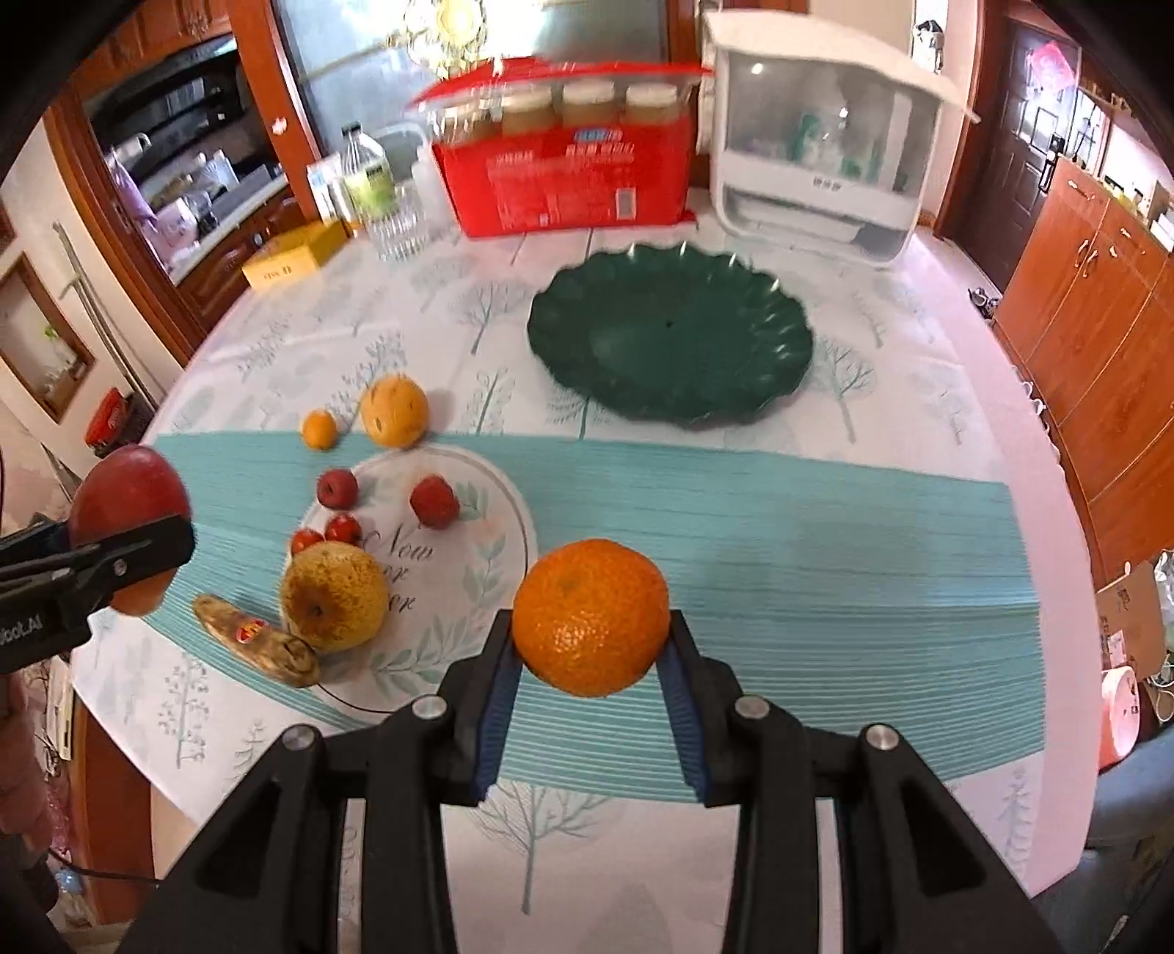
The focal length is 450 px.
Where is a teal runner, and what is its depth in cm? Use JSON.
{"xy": [808, 558], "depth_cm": 25.5}
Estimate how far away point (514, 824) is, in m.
0.196
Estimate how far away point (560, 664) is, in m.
0.096
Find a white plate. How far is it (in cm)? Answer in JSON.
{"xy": [485, 529], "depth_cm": 28.6}
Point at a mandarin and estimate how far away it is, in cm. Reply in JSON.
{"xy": [591, 617], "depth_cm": 9.7}
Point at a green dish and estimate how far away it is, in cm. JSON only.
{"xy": [672, 346], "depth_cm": 34.3}
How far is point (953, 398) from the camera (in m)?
0.308
